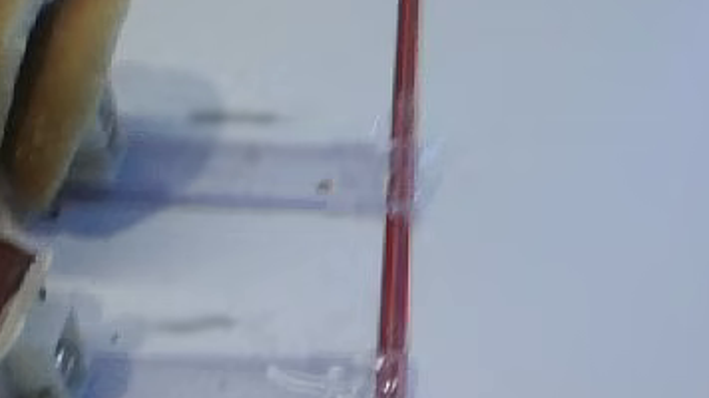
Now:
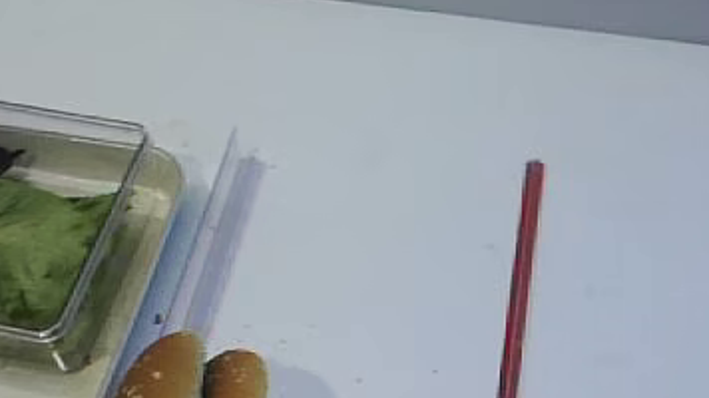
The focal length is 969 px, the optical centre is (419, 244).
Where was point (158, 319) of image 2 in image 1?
hidden
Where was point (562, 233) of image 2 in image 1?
out of view
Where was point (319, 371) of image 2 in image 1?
[197, 70]
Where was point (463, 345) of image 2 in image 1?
[353, 39]
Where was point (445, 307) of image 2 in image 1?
[331, 10]
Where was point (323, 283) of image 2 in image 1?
out of view
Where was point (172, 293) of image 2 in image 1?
hidden
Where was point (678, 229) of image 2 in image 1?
out of view
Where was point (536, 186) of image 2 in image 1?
out of view
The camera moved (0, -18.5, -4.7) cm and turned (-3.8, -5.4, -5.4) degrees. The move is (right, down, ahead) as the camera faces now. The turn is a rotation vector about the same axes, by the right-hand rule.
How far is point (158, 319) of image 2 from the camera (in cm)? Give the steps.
In image 1: hidden, so can't triangulate
Depth ≈ 51.8 cm
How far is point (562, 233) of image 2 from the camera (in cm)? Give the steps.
In image 1: out of view, so can't triangulate
Depth ≈ 55.7 cm
